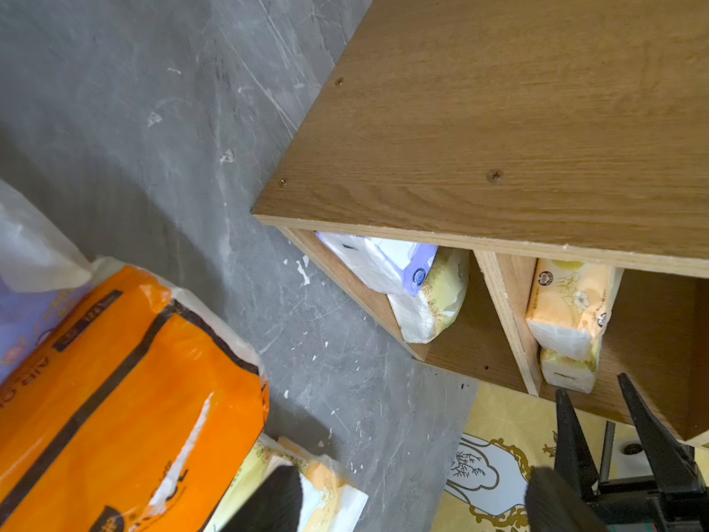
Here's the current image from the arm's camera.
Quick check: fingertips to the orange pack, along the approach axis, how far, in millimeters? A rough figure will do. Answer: 10 mm.
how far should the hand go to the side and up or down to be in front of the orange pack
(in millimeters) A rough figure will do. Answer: Left by 112 mm, down by 22 mm.
